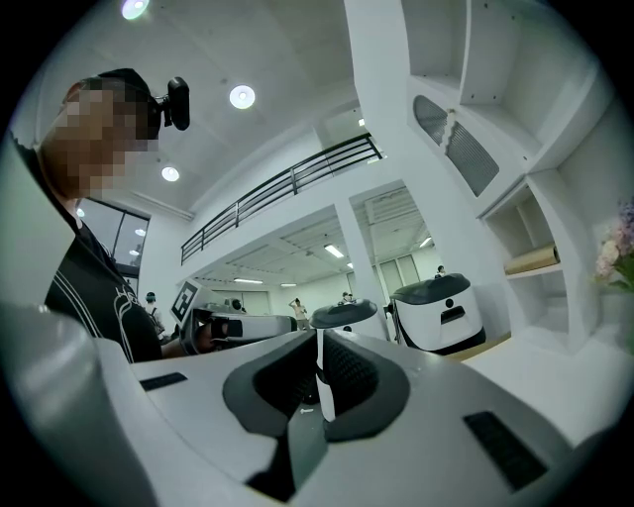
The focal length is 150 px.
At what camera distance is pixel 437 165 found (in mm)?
883

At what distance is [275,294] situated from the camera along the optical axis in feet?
19.353

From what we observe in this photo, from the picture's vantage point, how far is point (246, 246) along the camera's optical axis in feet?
8.611

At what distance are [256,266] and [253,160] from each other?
3039 millimetres

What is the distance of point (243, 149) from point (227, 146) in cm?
41.2

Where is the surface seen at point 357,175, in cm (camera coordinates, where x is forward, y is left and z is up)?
(196.3, -56.5, 118.9)

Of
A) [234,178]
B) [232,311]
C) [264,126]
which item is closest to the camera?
[232,311]

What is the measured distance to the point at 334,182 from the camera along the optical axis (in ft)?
6.830

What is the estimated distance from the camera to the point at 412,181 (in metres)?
1.455

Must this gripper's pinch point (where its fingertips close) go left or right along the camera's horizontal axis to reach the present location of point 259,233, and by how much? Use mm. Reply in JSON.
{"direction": "left", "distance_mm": 1023}

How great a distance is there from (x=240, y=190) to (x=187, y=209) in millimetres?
2774

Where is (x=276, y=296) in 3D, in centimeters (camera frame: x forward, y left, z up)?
(589.5, 169.2, -160.1)

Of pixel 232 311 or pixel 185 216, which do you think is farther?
pixel 185 216

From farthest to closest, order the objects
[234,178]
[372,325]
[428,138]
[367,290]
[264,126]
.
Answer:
[234,178] → [264,126] → [367,290] → [372,325] → [428,138]

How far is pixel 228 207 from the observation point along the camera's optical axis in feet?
10.716

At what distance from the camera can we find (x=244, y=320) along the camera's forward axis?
0.532 feet

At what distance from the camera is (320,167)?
253.4 centimetres

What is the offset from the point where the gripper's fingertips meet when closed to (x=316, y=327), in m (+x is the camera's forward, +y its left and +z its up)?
(0.842, 0.004, -0.416)

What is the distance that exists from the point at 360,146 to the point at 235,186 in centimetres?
329.8

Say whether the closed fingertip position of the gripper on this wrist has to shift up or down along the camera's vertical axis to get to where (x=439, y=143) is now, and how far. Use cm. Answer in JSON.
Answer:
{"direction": "up", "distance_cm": 57.7}

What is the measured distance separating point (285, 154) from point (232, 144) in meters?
1.432

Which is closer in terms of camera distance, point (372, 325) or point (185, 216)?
point (372, 325)

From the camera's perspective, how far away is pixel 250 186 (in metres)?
3.275

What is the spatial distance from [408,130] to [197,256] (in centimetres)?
471.0

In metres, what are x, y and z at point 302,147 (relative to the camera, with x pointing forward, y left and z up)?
(2.938, 0.353, 2.531)

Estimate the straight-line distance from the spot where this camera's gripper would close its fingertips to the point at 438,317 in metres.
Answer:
0.974
